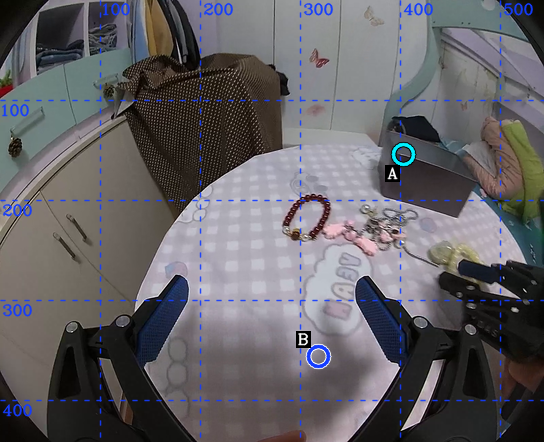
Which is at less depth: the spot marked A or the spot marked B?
the spot marked B

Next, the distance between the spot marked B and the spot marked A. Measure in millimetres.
236 mm

